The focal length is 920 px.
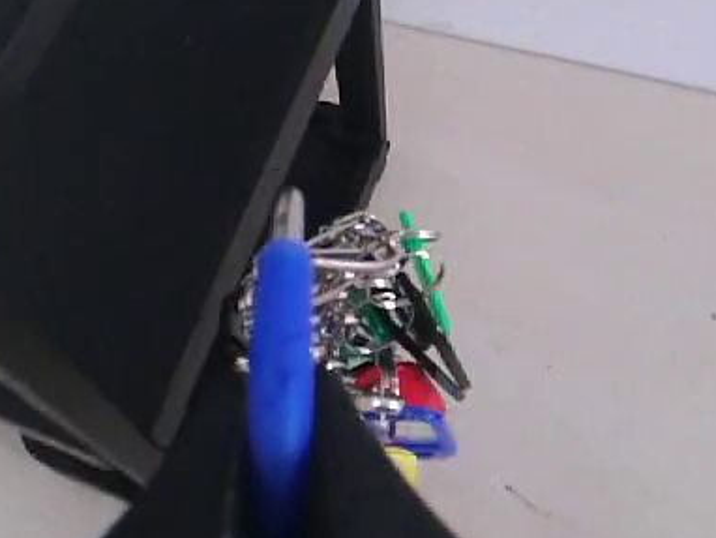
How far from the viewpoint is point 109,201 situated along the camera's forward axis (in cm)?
30.9

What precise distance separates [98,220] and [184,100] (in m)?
0.054

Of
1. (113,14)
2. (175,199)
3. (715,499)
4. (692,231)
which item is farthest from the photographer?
(692,231)

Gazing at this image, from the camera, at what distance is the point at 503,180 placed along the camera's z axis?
50.0cm

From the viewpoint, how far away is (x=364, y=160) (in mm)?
489

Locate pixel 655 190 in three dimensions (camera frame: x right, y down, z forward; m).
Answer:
(0.152, -0.041, 0.492)

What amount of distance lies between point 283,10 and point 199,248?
0.099 meters

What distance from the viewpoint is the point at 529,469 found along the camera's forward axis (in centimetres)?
44.1

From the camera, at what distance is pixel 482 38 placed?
1.752 feet

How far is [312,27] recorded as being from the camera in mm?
330

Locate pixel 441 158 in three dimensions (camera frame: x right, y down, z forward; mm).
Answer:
(46, -61, 508)

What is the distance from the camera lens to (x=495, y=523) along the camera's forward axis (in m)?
0.433

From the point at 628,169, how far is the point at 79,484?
32.1 centimetres

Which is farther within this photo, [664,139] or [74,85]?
[664,139]

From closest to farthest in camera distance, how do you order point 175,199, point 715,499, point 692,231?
point 175,199, point 715,499, point 692,231

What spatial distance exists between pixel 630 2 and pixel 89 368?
33.2 cm

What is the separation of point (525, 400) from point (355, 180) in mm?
138

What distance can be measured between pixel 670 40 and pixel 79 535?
38.3 centimetres

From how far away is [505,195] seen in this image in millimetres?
496

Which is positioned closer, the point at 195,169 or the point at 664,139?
the point at 195,169

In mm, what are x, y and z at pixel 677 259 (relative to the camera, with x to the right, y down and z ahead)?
(157, -6, 476)

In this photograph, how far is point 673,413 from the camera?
0.447 meters
